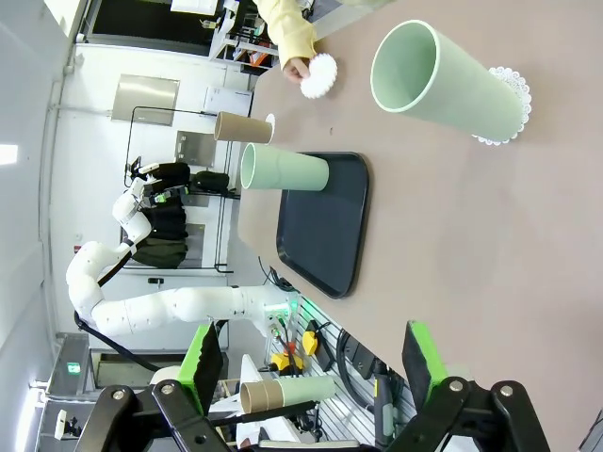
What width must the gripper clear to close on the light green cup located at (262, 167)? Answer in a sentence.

The light green cup located at (262, 167) has a width of 2.7 inches.

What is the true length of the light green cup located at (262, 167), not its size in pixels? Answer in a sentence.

Tip to tip, the light green cup located at (262, 167) measures about 6.8 inches.

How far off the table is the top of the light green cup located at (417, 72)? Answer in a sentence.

Measured up from the table, the highest point of the light green cup located at (417, 72) is at 6.4 inches.

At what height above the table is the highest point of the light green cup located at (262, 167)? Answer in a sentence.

The top of the light green cup located at (262, 167) is 6.2 inches above the table.

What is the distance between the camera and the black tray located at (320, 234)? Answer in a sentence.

The camera is separated from the black tray located at (320, 234) by 27.0 inches.

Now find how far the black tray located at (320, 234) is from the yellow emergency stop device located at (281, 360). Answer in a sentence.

Taking depth into account, the yellow emergency stop device located at (281, 360) and the black tray located at (320, 234) are 20.8 inches apart.

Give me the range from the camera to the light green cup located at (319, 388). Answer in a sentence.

Looking through the camera, the light green cup located at (319, 388) is about 33.7 inches away.

